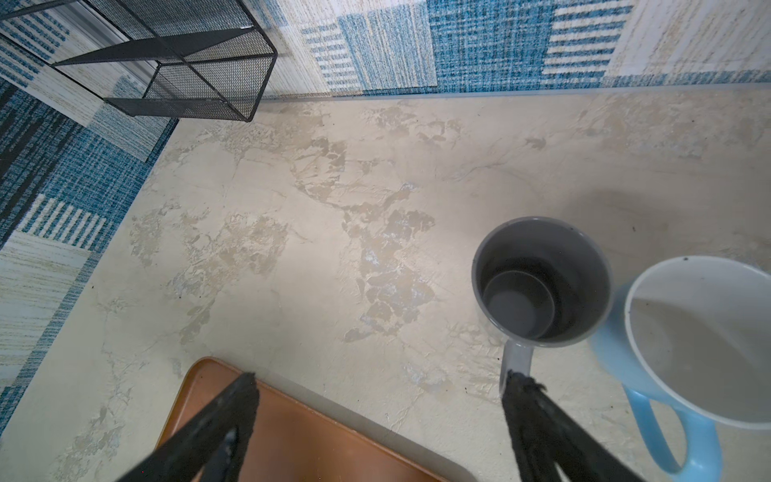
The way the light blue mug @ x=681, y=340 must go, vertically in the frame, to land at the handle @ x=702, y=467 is down.
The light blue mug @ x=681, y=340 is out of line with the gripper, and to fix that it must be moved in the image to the left.
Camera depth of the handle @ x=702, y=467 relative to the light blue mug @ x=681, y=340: closer.
